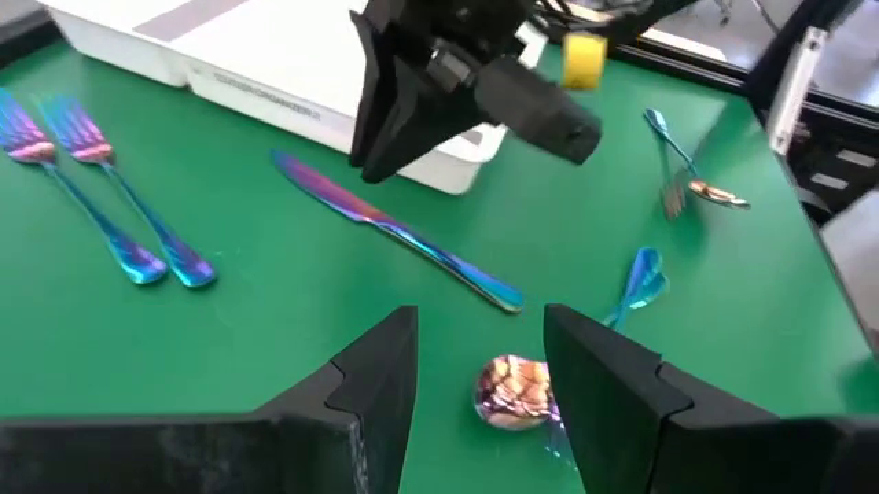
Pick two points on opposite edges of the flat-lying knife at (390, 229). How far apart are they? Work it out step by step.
Actual span ≈ 22.8 cm
Edge pixels: (274, 160), (521, 307)
Apparent span = √((521 - 274)² + (307 - 160)²) = 287 px
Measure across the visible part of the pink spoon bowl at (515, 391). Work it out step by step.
Actual span ≈ 4.1 cm
Edge pixels: (504, 356), (521, 430)
Apparent span = √((521 - 504)² + (430 - 356)²) = 76 px
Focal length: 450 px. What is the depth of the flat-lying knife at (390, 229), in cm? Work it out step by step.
Depth = focal length · actual span / apparent span = 450 · 22.8 / 287 = 35.7 cm
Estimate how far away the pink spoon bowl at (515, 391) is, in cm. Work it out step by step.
Depth = focal length · actual span / apparent span = 450 · 4.1 / 76 = 24.3 cm
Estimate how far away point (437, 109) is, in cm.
21.8
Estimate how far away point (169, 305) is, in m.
0.27
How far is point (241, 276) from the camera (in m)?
0.29
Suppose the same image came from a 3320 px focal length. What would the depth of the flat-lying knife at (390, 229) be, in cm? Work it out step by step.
Depth = focal length · actual span / apparent span = 3320 · 22.8 / 287 = 263.7 cm
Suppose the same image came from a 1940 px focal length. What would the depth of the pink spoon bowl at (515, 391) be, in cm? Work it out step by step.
Depth = focal length · actual span / apparent span = 1940 · 4.1 / 76 = 104.7 cm
